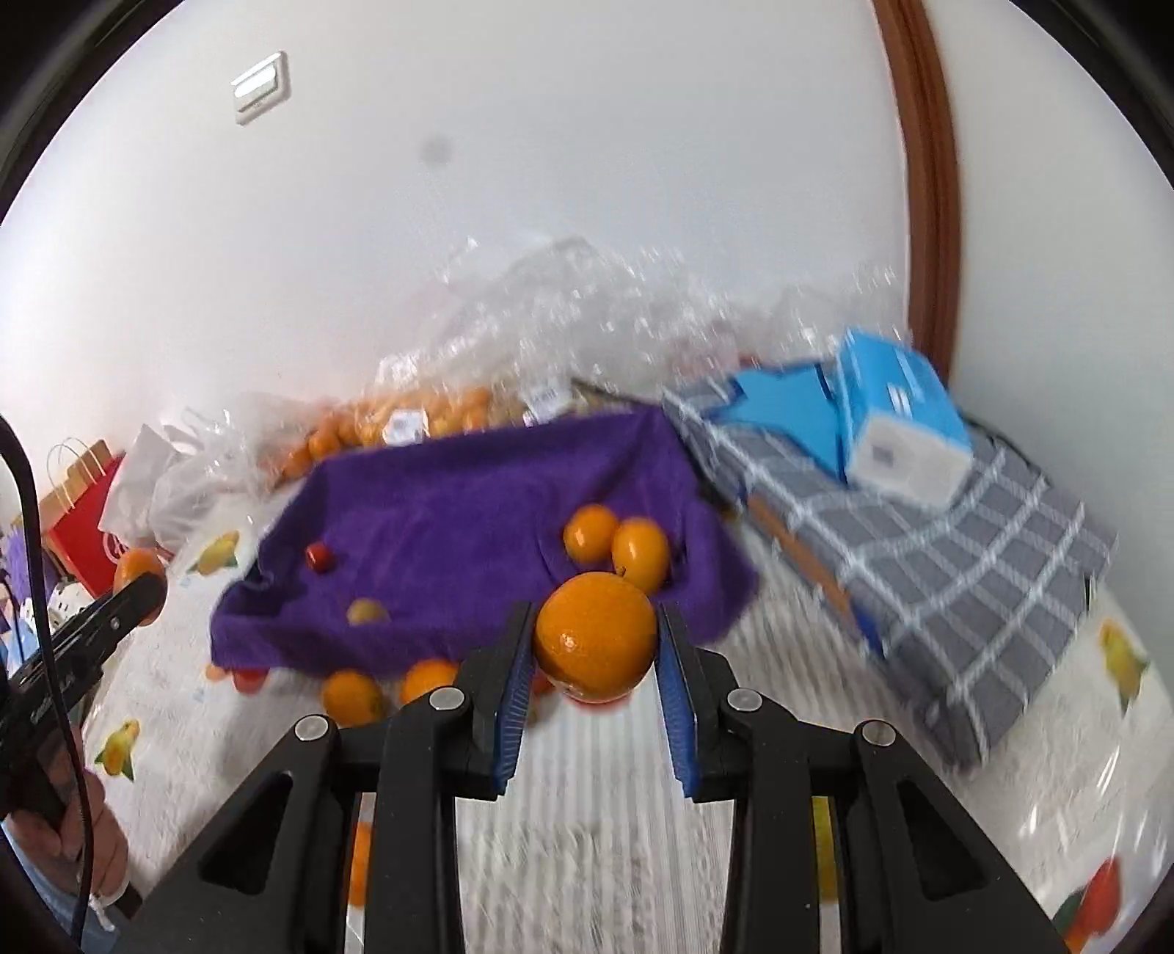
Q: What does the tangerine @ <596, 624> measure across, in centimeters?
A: I'd put it at 3.0 centimeters.
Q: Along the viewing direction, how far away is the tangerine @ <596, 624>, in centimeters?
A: The tangerine @ <596, 624> sits about 10.2 centimeters away.
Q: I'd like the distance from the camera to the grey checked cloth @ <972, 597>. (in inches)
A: Looks like 7.2 inches.
